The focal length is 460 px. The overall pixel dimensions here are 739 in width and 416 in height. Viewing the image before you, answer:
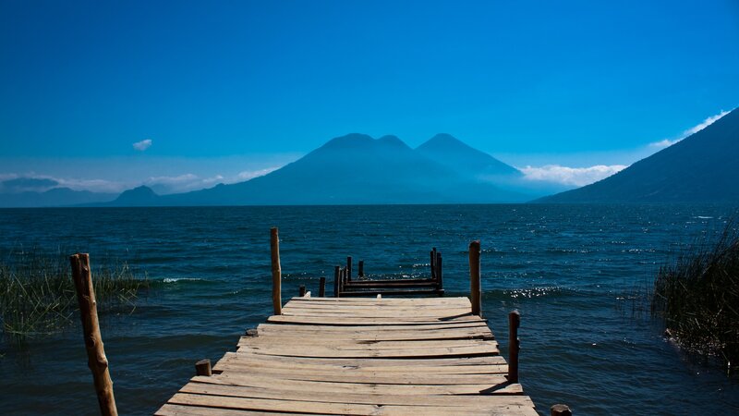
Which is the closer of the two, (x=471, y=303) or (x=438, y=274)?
(x=471, y=303)

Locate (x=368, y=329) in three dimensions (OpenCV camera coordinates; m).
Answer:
(-0.02, 2.17, 8.21)

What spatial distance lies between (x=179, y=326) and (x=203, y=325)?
2.28 feet

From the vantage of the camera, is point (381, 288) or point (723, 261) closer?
point (723, 261)

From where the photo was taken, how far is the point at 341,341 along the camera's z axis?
7.52 meters

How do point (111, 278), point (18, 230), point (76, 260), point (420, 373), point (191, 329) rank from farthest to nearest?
point (18, 230), point (111, 278), point (191, 329), point (420, 373), point (76, 260)

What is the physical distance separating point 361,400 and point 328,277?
18189mm

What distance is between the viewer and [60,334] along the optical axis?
12922 mm

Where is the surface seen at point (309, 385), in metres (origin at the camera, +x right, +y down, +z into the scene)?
(-0.75, 2.22, 5.75)

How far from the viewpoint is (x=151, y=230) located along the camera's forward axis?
5838cm

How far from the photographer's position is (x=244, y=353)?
679 cm

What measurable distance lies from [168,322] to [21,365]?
4.32 metres

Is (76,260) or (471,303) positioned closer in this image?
(76,260)

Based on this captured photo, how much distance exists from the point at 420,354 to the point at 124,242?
42.4 meters

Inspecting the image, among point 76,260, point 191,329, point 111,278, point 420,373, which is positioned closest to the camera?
point 76,260

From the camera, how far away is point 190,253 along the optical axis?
1330 inches

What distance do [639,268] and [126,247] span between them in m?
37.7

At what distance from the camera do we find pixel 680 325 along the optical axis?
1146 centimetres

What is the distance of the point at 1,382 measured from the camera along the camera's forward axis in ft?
31.6

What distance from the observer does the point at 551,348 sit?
11.8 meters

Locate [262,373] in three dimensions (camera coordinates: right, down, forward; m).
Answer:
(-1.42, 2.19, 6.11)

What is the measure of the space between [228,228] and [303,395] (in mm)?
59271

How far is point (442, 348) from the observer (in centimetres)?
706
